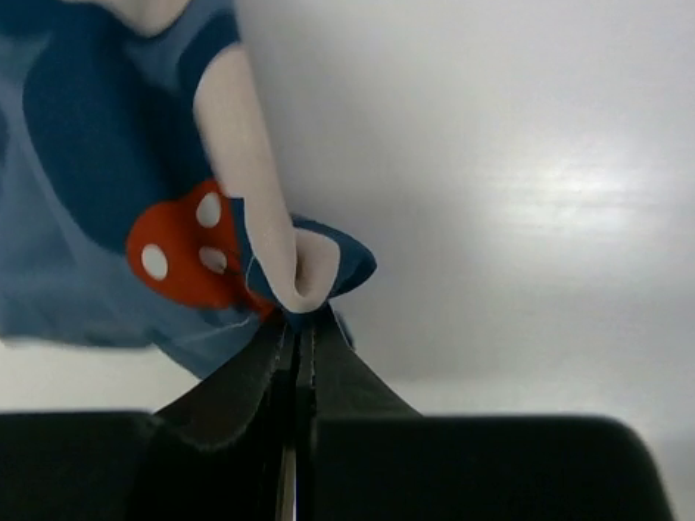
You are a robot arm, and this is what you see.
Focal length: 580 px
The surface at (564,296) appears at a camera distance of 10 inches.
In the real scene, the surface at (614,133) and the surface at (651,437) are separated by 5 inches, point to point.
The distance from the camera to the surface at (651,437) is 10 inches.
The camera is separated from the surface at (614,133) by 10 inches.
For the surface at (174,189) versus the surface at (586,221), the deeper object is the surface at (586,221).
The estimated depth of the surface at (570,9) from the camera is 10 inches.
By my estimate, the surface at (664,217) is 10 inches from the camera.
The vector from the surface at (174,189) to the surface at (570,9) has a length of 8 inches.
